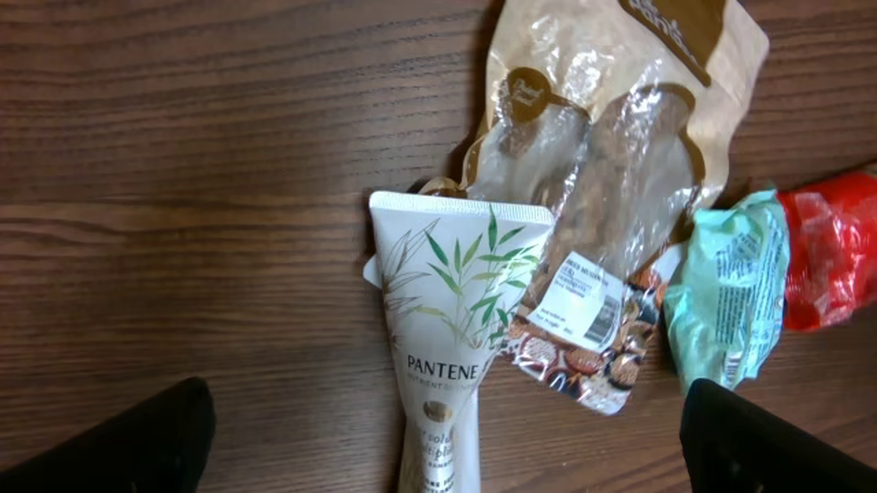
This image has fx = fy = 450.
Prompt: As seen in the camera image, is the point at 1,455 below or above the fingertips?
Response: below

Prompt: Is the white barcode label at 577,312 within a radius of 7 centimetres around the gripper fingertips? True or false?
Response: false

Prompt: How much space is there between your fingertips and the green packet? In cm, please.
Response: 21.0

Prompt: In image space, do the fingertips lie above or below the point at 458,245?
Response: below

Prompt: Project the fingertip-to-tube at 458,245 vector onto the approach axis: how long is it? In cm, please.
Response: 10.2

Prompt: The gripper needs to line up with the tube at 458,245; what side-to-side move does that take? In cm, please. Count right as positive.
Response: 0.8

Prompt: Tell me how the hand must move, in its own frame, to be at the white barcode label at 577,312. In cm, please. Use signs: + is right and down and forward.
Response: 6.8, 5.4, 11.2

